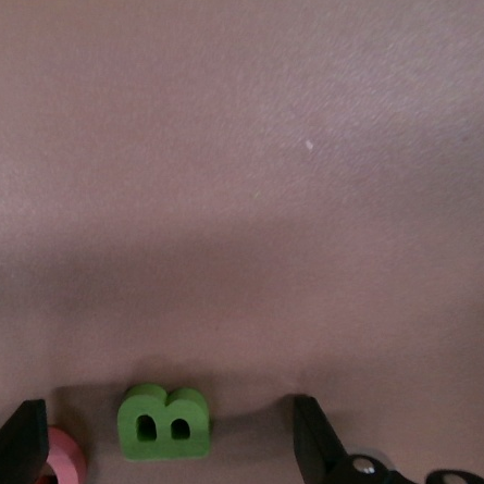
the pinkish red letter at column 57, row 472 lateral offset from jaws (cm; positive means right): -4
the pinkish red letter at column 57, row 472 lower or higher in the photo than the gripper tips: lower
